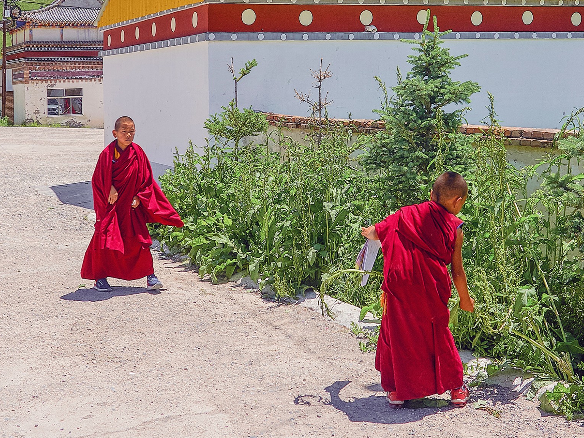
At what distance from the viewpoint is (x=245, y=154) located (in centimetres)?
860

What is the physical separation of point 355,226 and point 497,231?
1561 mm

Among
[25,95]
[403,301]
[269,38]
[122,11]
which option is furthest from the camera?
[25,95]

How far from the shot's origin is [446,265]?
4.05 metres

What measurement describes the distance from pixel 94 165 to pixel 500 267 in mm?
16680

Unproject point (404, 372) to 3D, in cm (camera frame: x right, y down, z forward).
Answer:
(60, 82, 397)

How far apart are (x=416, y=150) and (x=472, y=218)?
2.42 ft

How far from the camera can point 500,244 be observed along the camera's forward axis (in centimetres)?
444

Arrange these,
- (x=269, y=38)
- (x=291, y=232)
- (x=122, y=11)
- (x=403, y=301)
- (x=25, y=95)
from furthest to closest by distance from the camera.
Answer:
(x=25, y=95)
(x=122, y=11)
(x=269, y=38)
(x=291, y=232)
(x=403, y=301)

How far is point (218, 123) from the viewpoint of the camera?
29.1ft

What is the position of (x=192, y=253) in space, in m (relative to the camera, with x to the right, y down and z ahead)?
(-1.02, 0.35, 7.56)

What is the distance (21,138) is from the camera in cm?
2955

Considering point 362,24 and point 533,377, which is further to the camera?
point 362,24

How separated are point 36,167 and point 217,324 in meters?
13.8

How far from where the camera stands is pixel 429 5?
10.9 metres

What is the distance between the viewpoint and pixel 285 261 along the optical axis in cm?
629

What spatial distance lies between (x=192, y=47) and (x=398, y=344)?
24.1ft

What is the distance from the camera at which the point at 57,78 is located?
41.3 meters

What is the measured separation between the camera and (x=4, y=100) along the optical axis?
143 feet

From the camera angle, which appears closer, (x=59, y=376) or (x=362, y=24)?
(x=59, y=376)

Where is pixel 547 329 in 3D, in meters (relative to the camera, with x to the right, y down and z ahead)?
(1.45, 0.62, 4.22)

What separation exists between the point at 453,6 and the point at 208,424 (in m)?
8.74

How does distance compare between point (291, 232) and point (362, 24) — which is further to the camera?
point (362, 24)
